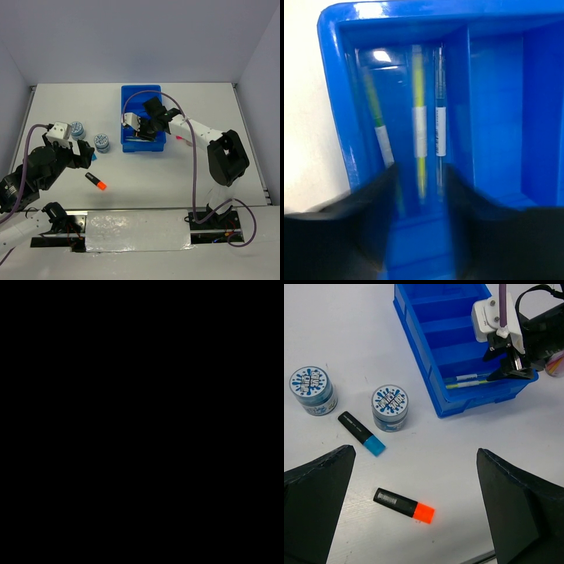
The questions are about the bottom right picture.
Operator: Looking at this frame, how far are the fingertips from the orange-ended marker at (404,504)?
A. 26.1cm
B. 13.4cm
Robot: A
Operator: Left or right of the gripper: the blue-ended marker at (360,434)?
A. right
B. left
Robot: B
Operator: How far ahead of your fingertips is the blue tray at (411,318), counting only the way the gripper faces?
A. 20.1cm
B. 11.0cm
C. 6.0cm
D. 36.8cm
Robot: D
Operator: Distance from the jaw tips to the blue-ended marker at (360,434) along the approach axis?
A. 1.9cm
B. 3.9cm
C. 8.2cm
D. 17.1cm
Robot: D
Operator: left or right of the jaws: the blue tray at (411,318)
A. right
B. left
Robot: B
